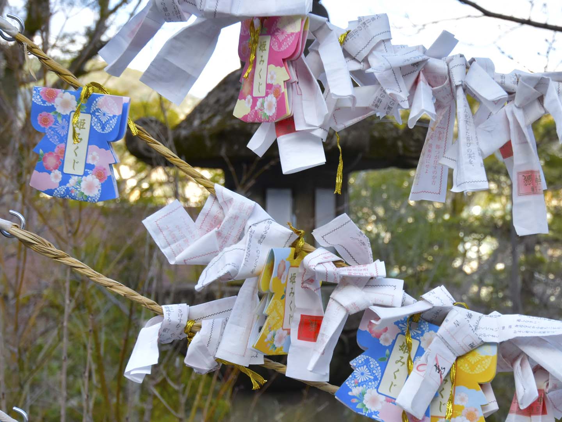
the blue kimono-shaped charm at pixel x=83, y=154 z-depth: 510mm
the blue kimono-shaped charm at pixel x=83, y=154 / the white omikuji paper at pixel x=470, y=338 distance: 277mm
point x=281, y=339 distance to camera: 514mm
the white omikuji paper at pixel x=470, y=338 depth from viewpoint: 502mm
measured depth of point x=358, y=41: 510mm
